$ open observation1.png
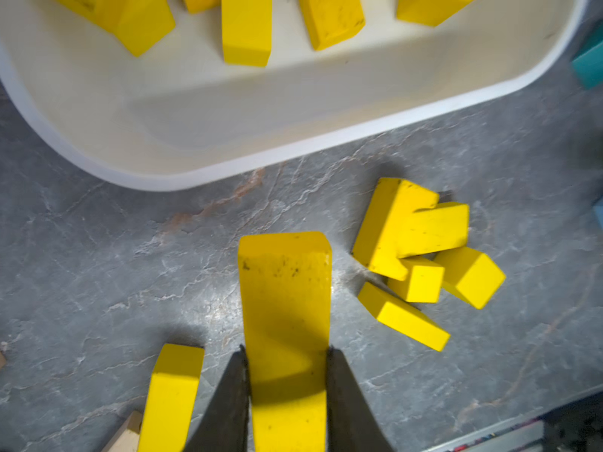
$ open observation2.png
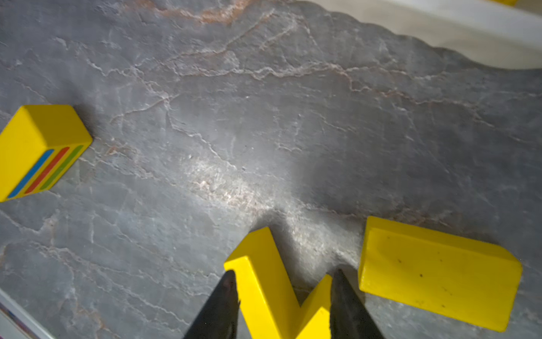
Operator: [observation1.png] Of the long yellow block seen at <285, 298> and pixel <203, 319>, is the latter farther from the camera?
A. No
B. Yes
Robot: B
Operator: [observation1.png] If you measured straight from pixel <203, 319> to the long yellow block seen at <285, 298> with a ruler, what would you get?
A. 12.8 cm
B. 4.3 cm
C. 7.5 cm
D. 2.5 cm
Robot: A
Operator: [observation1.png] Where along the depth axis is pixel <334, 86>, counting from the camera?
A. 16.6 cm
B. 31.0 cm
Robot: A
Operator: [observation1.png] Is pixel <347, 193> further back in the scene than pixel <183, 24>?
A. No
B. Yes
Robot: B
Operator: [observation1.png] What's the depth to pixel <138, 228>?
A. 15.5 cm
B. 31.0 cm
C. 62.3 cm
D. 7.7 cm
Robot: A
